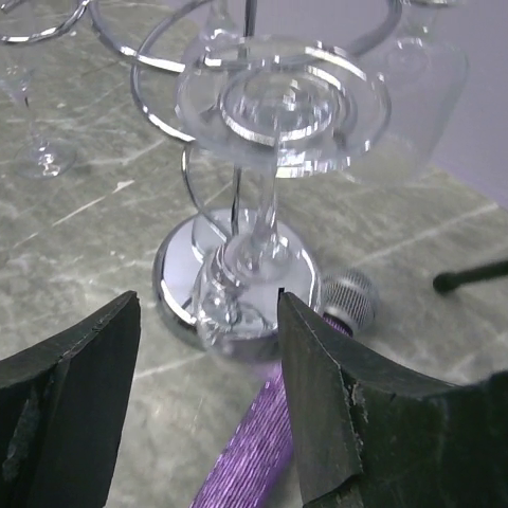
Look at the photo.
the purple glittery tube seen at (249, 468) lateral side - Right
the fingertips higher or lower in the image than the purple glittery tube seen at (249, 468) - Higher
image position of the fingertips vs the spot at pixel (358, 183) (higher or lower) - Lower
